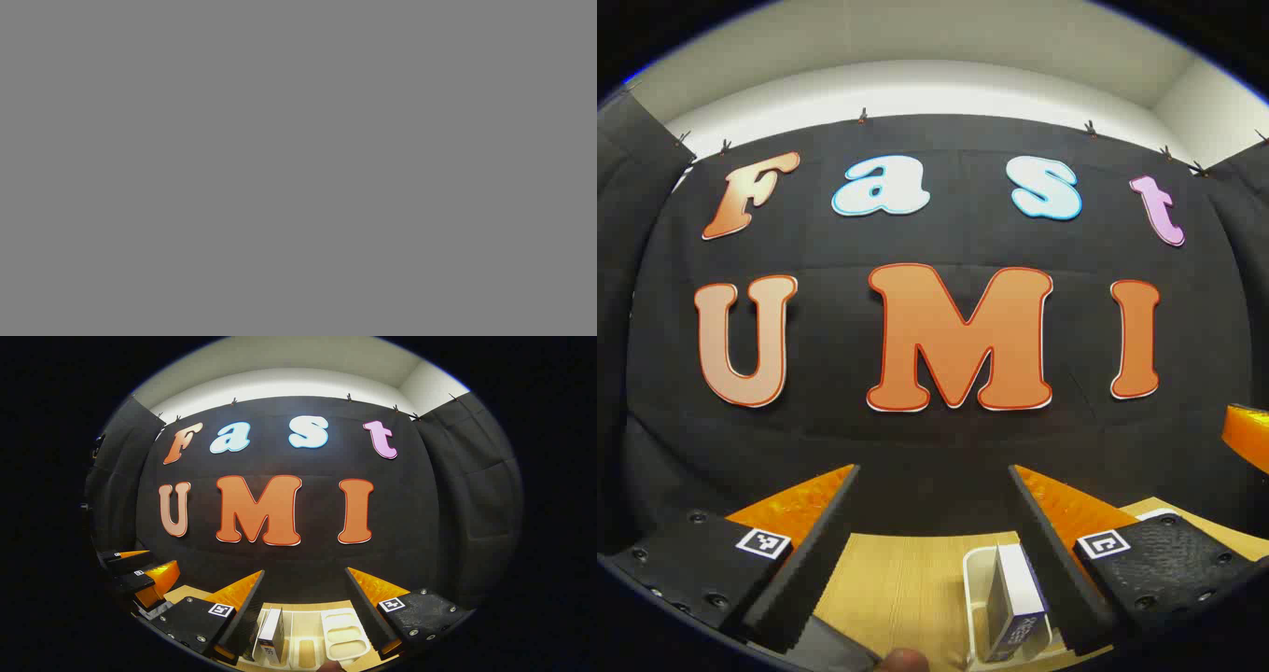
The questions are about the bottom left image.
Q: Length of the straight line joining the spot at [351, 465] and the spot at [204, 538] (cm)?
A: Looks like 74.8 cm.
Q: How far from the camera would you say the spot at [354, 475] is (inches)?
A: 22.4 in or so.
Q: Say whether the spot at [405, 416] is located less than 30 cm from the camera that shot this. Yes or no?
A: no
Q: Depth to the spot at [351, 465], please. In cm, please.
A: Maybe 57.4 cm.
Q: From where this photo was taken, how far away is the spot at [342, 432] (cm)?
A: Estimated at 58.9 cm.
